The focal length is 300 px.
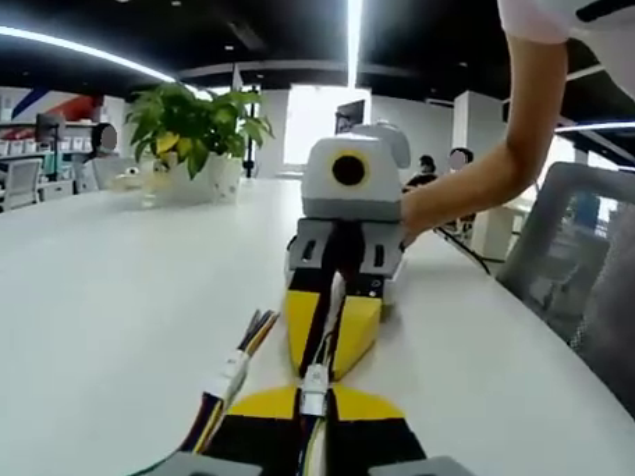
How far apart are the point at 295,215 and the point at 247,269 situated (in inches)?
13.10

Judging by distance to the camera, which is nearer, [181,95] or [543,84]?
[543,84]

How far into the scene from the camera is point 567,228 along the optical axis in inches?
8.95

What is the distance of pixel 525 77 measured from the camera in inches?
9.72

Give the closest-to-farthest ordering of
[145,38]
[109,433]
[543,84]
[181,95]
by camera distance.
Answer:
[109,433] → [543,84] → [181,95] → [145,38]

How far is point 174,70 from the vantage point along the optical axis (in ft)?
15.446

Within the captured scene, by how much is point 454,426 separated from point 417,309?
4.89 inches

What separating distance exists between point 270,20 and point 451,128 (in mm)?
3853

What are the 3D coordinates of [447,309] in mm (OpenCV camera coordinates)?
(109, 59, 223)

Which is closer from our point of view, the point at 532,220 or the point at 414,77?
the point at 532,220

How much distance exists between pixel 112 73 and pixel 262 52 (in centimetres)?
319.7

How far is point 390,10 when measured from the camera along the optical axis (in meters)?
2.609

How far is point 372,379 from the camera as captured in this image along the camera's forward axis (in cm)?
13.8

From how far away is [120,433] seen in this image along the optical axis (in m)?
0.079

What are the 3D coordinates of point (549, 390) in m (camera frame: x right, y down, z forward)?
(0.138, 0.088, 0.114)

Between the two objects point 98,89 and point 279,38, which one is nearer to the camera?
point 279,38

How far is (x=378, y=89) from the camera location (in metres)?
5.168

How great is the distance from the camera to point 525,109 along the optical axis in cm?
27.0

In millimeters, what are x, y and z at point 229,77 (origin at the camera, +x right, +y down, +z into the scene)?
(-1837, -3371, 5265)

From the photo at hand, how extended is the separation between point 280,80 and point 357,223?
6081 millimetres

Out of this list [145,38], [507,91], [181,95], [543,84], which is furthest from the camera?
[507,91]

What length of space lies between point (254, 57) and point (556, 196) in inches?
214.88

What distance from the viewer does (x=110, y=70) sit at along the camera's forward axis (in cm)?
396.2
